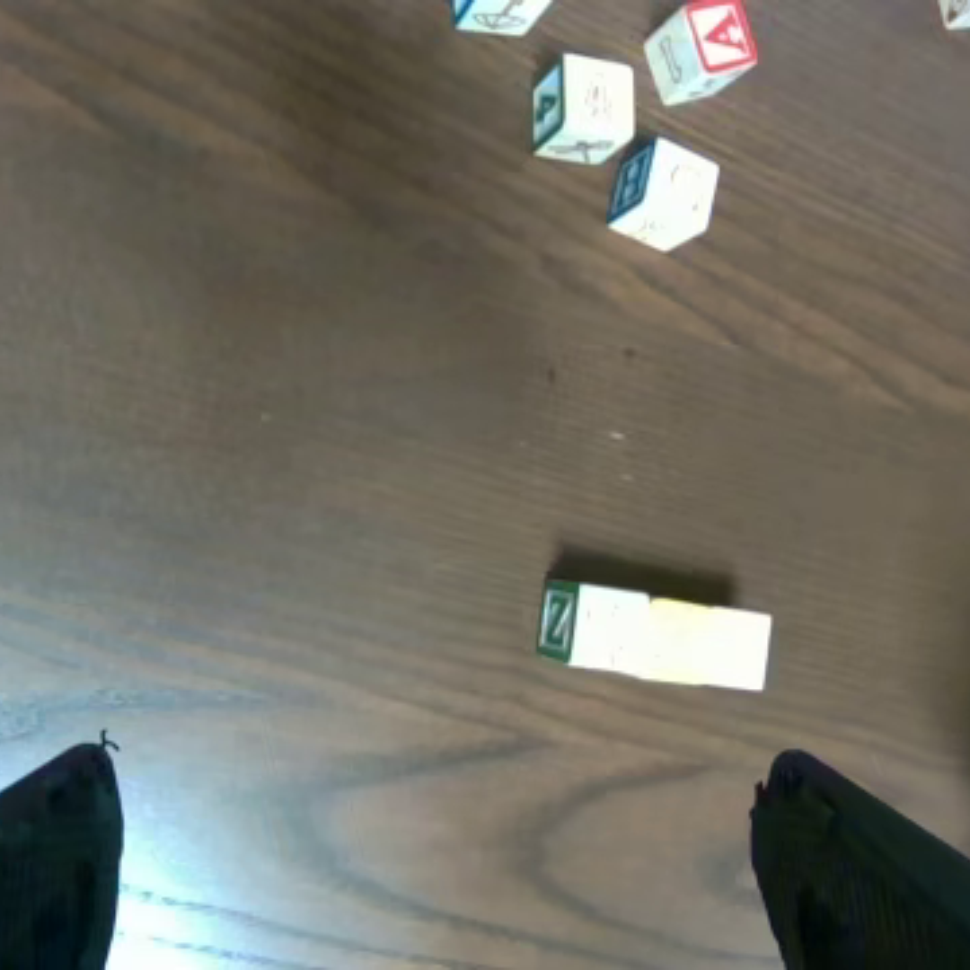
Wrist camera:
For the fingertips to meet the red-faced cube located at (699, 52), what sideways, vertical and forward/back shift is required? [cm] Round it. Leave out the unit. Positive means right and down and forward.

+11, -7, +33

